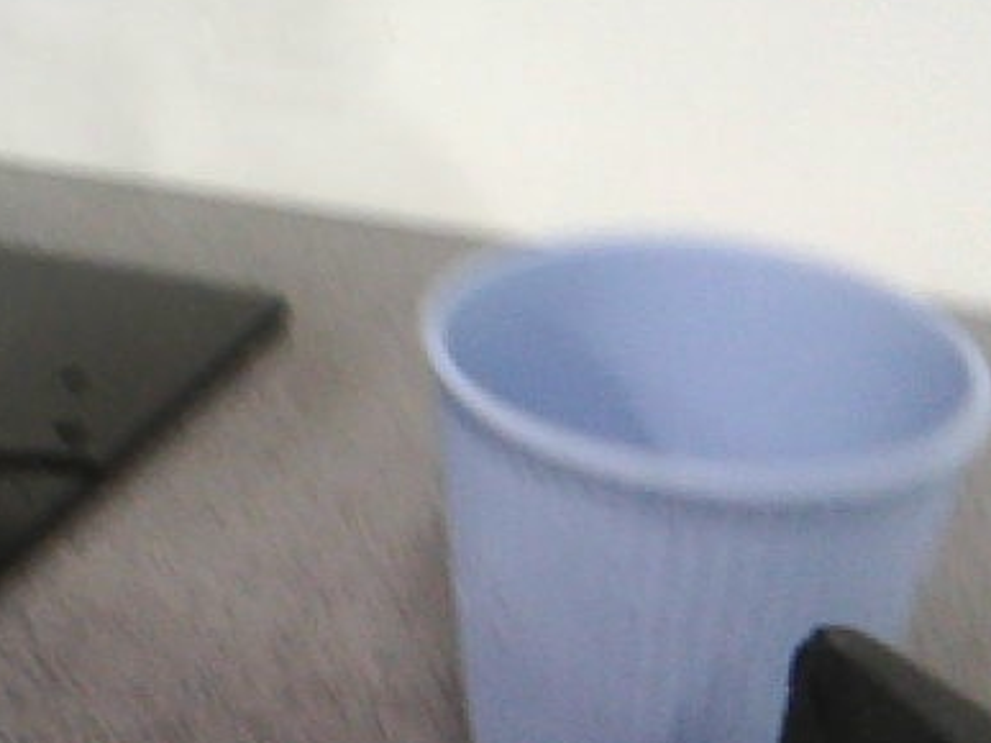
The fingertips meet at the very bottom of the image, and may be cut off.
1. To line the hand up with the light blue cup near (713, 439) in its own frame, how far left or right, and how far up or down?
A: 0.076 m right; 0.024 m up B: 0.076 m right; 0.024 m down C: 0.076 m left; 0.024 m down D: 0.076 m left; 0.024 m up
B
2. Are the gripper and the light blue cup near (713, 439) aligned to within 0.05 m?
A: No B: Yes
A
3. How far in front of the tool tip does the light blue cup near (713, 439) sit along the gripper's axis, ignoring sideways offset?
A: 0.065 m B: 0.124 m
B
